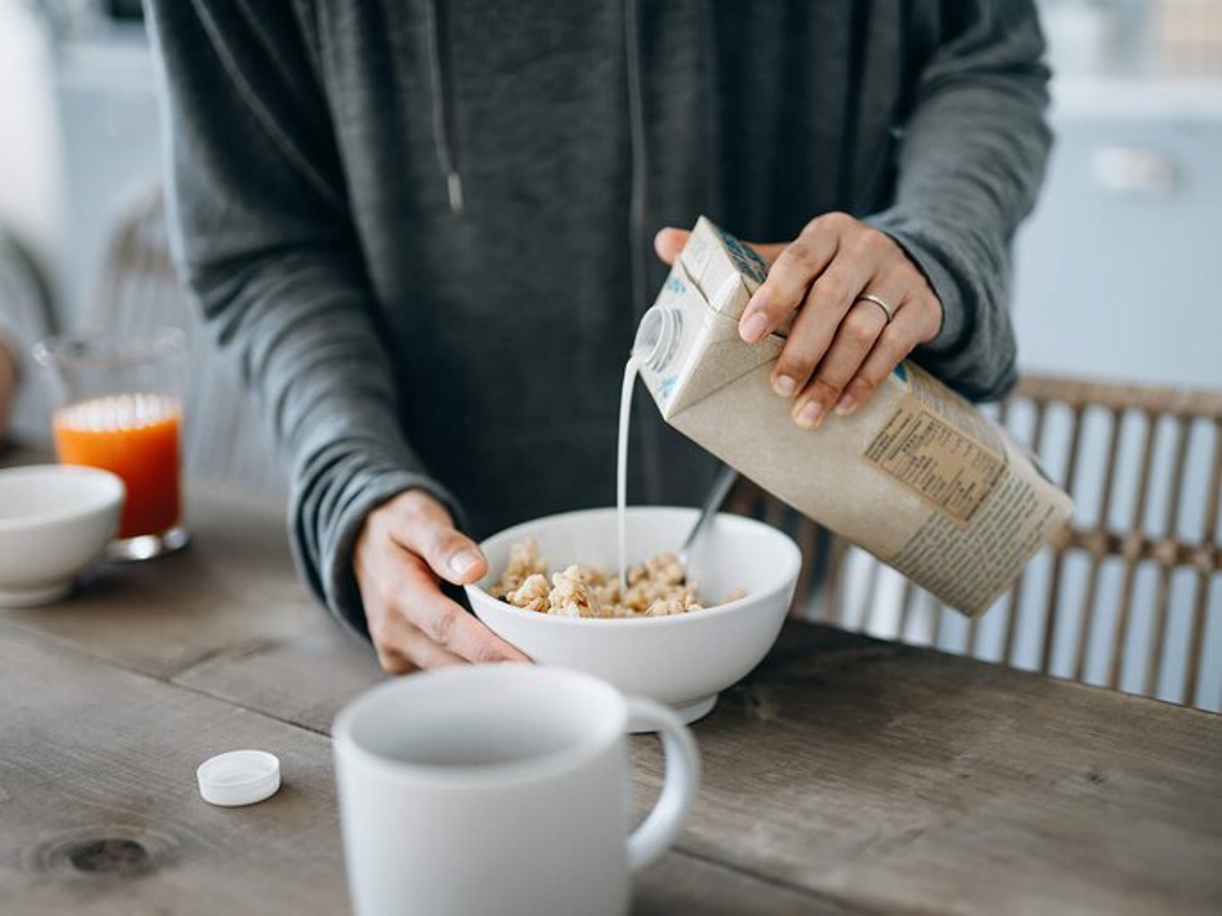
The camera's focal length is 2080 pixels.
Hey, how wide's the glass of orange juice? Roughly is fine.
76 mm
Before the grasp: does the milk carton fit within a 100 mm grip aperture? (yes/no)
Yes
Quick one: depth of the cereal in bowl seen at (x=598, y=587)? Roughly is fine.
965 mm
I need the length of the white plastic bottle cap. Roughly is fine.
34 mm
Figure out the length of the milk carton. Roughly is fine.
196 mm
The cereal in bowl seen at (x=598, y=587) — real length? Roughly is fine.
115 mm
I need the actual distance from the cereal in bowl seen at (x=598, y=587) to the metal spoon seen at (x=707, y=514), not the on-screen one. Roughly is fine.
62 mm
